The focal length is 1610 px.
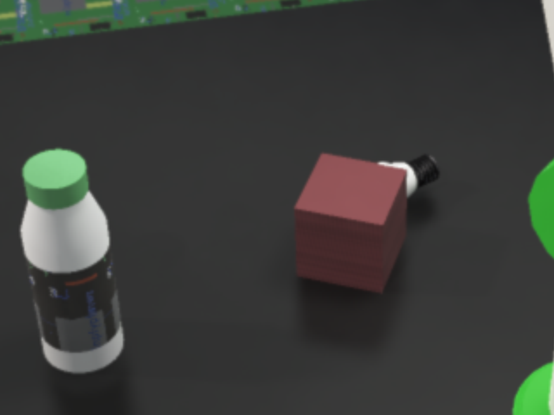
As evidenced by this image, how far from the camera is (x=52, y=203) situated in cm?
77.9

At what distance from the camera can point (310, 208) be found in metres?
0.865

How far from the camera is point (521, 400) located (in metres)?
0.773

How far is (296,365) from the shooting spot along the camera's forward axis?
844mm

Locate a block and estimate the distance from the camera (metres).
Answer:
(350, 222), 0.859 metres

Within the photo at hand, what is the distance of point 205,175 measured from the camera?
968mm

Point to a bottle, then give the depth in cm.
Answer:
(70, 265), 79.7 cm
